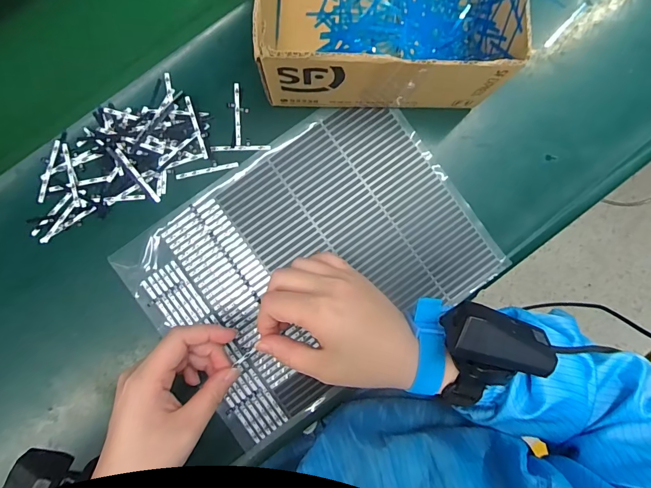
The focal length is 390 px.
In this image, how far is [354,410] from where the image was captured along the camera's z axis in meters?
0.352

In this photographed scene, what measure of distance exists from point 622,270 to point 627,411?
108.8cm

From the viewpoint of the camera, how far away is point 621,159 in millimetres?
383

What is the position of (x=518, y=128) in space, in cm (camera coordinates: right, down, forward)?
(19.4, -11.6, 39.4)

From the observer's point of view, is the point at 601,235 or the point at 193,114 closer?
the point at 193,114

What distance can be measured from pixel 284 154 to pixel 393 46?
14.4cm

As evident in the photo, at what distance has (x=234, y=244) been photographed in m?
0.372

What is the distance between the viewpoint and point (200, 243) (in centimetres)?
37.3

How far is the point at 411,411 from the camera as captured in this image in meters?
0.373

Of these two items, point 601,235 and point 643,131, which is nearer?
point 643,131

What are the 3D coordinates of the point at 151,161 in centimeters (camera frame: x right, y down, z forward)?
(-16.4, -7.8, 36.9)

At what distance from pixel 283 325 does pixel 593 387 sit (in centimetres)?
23.0

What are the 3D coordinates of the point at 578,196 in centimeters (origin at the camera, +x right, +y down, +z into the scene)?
(24.8, -4.7, 38.4)

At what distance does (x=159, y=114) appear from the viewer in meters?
0.372

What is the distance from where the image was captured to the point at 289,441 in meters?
0.374

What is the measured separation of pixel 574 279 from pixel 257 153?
1.110 m

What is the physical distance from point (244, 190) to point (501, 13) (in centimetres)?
26.7

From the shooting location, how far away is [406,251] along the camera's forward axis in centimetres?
38.2

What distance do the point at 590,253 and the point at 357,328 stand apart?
1.149 metres

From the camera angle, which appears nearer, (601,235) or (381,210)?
(381,210)

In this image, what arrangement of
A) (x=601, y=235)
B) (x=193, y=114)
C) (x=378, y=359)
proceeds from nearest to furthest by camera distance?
(x=378, y=359), (x=193, y=114), (x=601, y=235)

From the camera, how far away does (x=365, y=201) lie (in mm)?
380

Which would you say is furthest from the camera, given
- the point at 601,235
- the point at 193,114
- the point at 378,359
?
the point at 601,235
